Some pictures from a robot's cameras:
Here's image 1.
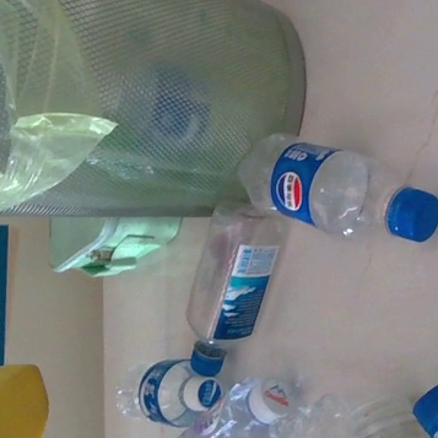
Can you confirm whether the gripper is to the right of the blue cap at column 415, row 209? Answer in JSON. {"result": false}
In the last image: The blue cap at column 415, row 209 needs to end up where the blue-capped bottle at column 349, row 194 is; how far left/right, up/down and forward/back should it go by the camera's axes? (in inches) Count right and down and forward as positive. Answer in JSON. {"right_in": -1.4, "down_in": -0.4, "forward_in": 0.8}
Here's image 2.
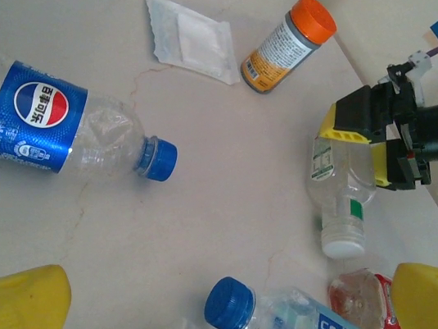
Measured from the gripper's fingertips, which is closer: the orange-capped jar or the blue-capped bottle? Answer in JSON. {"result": "blue-capped bottle"}
